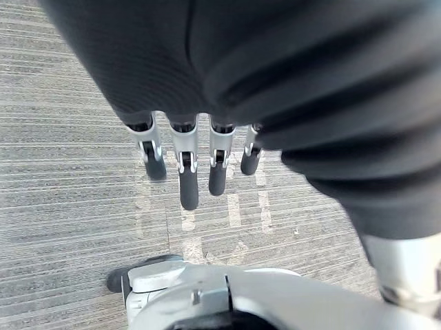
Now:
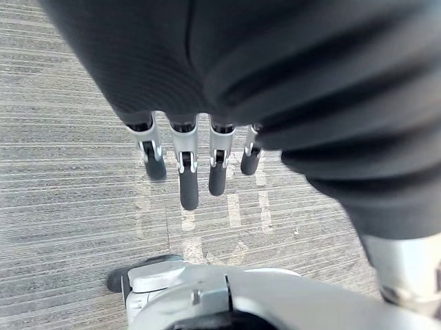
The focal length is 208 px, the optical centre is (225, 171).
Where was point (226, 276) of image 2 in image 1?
on the gripper
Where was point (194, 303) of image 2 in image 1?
on the gripper
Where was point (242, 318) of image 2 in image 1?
on the gripper
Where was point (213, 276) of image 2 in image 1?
on the gripper
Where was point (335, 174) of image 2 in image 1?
on the gripper
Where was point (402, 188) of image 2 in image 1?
on the gripper
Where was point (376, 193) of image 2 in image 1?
on the gripper
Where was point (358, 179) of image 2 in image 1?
on the gripper
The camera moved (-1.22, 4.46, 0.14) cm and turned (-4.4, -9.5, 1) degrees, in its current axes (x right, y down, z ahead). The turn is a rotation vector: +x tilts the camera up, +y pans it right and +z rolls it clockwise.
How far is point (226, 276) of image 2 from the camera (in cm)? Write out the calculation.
Match in image 1: it moves with the camera, so can't triangulate
Depth: about 10.0 cm
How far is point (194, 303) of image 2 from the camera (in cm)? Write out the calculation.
Match in image 1: it moves with the camera, so can't triangulate
Depth: about 9.3 cm
